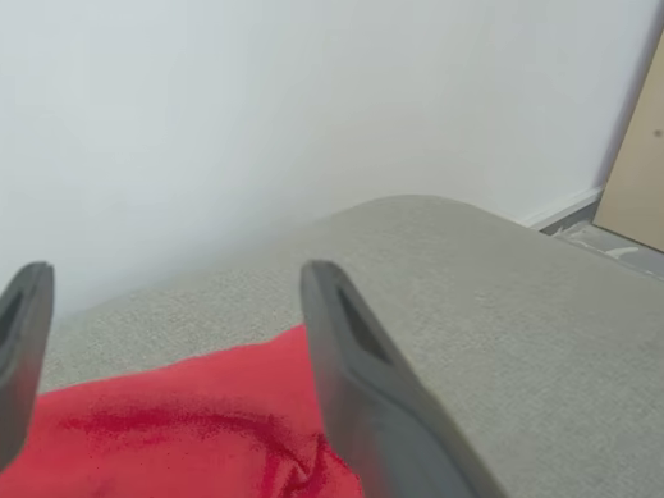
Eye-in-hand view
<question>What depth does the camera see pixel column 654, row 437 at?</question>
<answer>That's 37.3 centimeters.</answer>
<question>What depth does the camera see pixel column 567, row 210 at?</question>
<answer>That's 130.6 centimeters.</answer>
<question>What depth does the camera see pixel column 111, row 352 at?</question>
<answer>That's 34.7 centimeters.</answer>
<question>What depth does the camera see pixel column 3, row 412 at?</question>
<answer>That's 7.4 centimeters.</answer>
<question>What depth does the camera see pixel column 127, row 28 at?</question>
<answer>That's 49.7 centimeters.</answer>
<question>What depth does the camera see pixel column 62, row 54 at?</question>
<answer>That's 46.3 centimeters.</answer>
